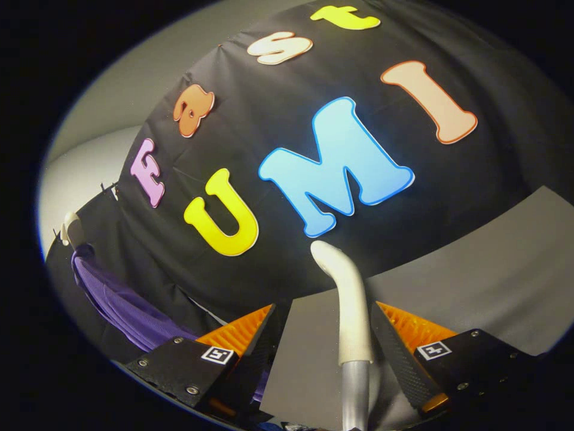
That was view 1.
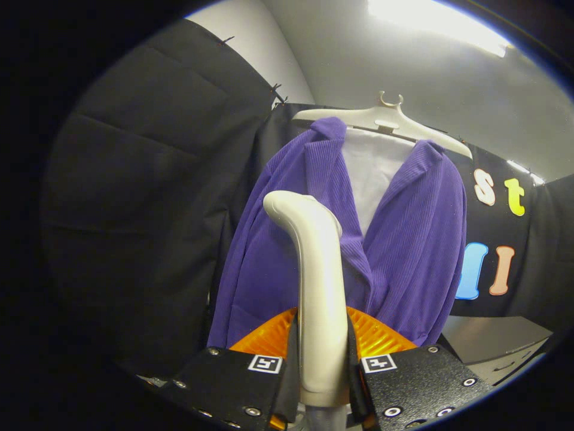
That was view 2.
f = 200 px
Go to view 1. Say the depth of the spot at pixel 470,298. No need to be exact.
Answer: Close to 124 mm.
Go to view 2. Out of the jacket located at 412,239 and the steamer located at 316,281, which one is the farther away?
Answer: The jacket is further away.
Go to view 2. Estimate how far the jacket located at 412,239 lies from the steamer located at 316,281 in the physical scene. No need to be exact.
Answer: Close to 181 mm.
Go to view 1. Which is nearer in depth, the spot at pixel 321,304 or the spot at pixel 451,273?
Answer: It's the spot at pixel 451,273.
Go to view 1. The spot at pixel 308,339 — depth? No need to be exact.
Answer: The camera is 254 mm from the spot at pixel 308,339.
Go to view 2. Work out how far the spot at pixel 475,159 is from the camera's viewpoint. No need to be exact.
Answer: I'd estimate 668 mm.
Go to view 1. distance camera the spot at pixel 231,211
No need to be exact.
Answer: Roughly 663 mm from the viewpoint.
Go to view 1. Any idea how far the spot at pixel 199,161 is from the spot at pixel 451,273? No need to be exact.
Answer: About 780 mm apart.
